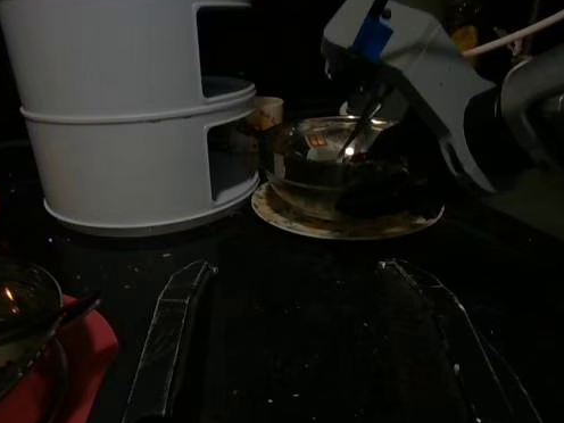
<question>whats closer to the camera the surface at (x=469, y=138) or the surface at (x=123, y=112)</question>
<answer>The surface at (x=469, y=138), I think.</answer>
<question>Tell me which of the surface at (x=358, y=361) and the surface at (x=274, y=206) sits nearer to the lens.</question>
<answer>The surface at (x=358, y=361).</answer>
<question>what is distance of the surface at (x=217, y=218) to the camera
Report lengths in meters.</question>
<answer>Maybe 0.458 m.</answer>
